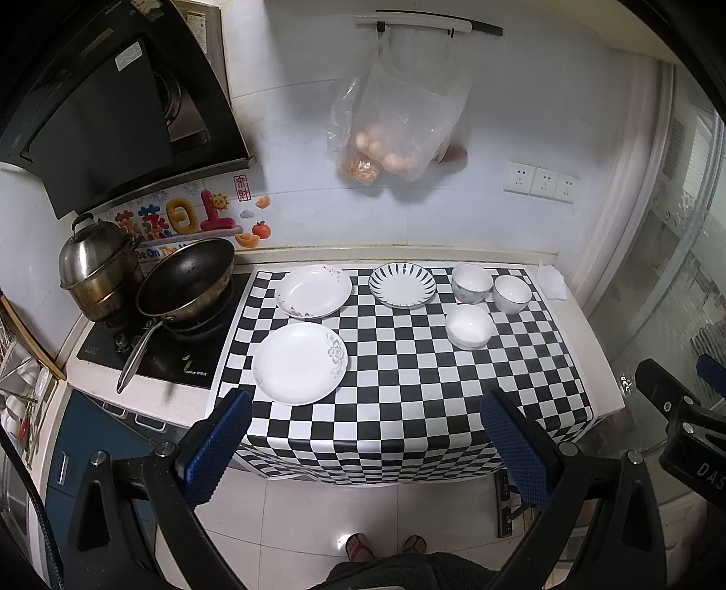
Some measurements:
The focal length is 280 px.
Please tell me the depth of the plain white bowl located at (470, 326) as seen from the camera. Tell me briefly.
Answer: That's 59.1 cm.
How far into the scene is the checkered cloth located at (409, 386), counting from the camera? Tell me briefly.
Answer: Maybe 53.1 cm.
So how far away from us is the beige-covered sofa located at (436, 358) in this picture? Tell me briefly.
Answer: This image doesn't seem to have a beige-covered sofa in it.
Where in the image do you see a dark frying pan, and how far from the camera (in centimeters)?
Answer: (186, 282), 68.0 cm
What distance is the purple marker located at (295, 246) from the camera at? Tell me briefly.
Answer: I'd need a view that shows the purple marker, and this one doesn't.
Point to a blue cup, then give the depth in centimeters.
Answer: I can't see the blue cup here.
